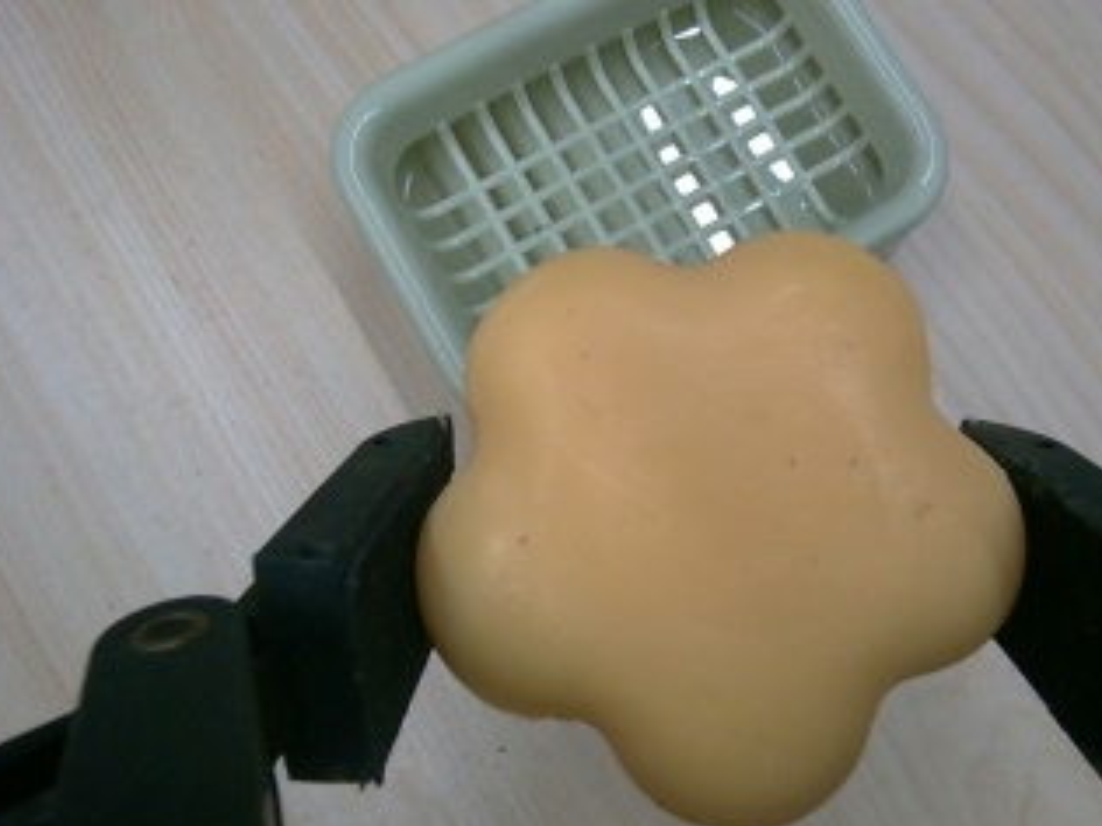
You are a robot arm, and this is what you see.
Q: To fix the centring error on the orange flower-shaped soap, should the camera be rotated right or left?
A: Right.
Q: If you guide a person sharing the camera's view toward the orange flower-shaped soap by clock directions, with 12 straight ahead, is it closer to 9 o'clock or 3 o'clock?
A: 3 o'clock.
